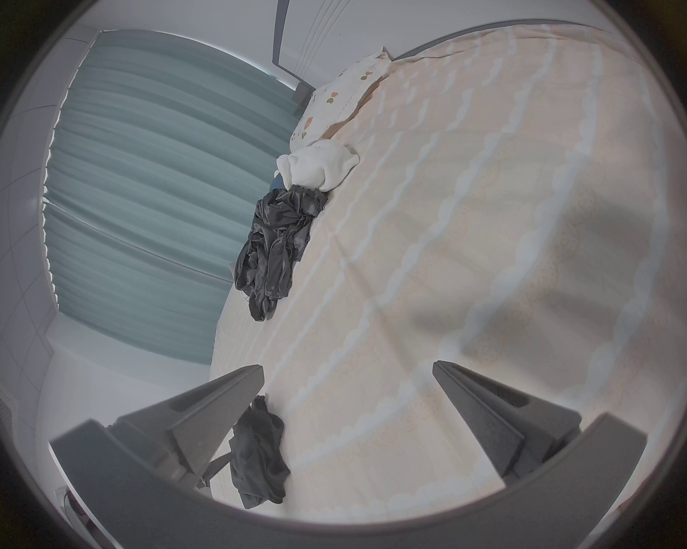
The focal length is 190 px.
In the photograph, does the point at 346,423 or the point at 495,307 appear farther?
the point at 346,423

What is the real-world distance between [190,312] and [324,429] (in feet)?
7.397

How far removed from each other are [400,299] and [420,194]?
110mm

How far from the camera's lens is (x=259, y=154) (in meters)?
1.184

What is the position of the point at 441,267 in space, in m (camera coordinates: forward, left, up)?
(0.137, -0.078, 0.006)

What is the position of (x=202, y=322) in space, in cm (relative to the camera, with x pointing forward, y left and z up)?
(179.9, 163.5, -55.7)

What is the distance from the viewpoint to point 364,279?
0.669ft

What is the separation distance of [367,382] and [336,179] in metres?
0.334

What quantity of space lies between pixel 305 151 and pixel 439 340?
1.254ft

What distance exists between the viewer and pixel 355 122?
403mm

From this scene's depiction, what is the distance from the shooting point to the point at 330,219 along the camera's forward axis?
32.1 centimetres

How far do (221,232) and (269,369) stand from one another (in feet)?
4.929

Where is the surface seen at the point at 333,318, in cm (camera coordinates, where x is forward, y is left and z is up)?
(22.4, 1.2, -5.4)

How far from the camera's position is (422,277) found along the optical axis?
0.148 meters

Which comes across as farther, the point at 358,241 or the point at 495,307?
the point at 358,241

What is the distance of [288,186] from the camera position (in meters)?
0.343

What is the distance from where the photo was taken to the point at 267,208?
35.9cm

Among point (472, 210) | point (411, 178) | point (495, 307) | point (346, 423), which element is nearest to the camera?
point (495, 307)

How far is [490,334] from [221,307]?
2.247 m

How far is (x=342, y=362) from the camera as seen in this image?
18.8 centimetres

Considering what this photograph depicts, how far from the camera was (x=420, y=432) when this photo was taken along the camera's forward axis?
10.3 centimetres

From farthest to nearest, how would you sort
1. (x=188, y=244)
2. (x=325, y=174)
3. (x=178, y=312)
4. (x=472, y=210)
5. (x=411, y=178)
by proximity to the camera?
(x=178, y=312) → (x=188, y=244) → (x=325, y=174) → (x=411, y=178) → (x=472, y=210)

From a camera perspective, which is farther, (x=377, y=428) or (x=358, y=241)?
(x=358, y=241)
